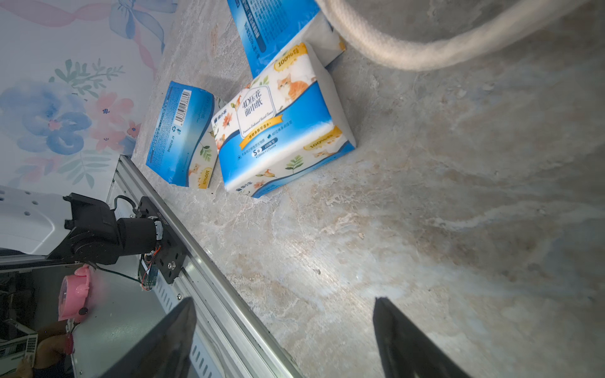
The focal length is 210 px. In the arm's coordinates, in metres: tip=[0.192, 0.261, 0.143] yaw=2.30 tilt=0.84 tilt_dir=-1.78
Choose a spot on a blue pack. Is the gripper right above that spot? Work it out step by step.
Blue pack: pixel (181, 156)
Going straight down, the gripper lands at: (367, 268)
Gap right in the image: about -0.231 m
Gap up in the image: about 0.127 m
Image right, in the arm's axes = (cos(yaw), sin(yaw)) = (cos(2.30), sin(2.30)) = (-0.666, 0.746)
Image up, in the arm's axes = (-sin(yaw), cos(yaw)) = (-0.746, -0.666)
Move = gap right * image right + gap up * image up = -0.231 * (-0.666, 0.746) + 0.127 * (-0.746, -0.666) = (0.059, -0.257) m
Goal = tip + move = (0.192, 0.261) + (0.059, -0.257) = (0.251, 0.004) m
Length of the move = sqrt(0.059^2 + (-0.257)^2) = 0.264 m
Lined up (within 0.02 m)? 0.264 >= 0.02, so no
